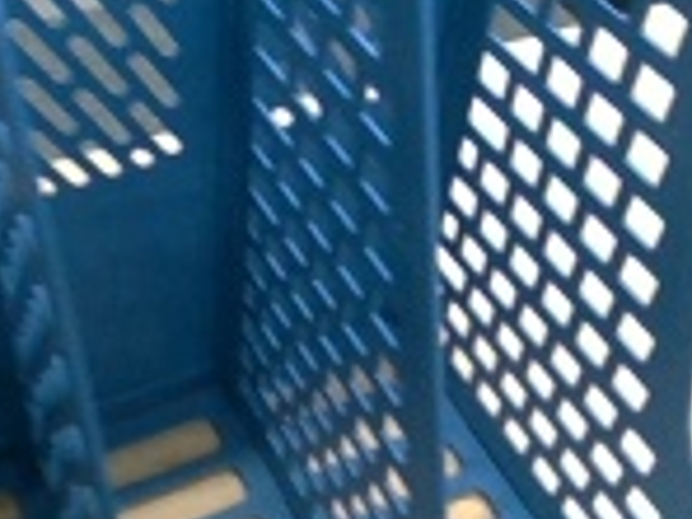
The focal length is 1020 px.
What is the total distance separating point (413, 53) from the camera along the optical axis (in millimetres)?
206

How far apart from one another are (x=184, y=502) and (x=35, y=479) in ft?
0.193

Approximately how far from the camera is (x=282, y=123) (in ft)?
0.927

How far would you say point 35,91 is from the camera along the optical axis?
27.3cm

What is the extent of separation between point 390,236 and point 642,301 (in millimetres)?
101

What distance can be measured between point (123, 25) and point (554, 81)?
0.130 metres

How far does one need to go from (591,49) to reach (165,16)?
4.66 inches

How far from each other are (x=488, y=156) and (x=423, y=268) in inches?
4.92

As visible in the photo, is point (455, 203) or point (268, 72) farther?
point (455, 203)

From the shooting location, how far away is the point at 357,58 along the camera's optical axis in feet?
0.750

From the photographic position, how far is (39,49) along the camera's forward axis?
26.6 cm

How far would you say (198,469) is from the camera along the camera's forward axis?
1.300 ft

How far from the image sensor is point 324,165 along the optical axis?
266 mm

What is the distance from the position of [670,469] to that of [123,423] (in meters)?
0.201

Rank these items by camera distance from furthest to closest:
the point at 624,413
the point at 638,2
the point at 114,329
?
the point at 114,329 > the point at 624,413 > the point at 638,2

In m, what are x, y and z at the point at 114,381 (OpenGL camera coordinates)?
(-0.090, -0.047, -0.386)

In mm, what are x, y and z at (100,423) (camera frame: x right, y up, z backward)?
(-98, -65, -398)

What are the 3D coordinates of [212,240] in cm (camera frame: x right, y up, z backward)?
(-4.7, 0.7, -35.3)

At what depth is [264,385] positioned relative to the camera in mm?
374

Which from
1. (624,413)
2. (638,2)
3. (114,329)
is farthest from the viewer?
(114,329)

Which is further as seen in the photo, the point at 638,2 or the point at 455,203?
the point at 455,203

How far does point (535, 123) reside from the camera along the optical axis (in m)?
0.325
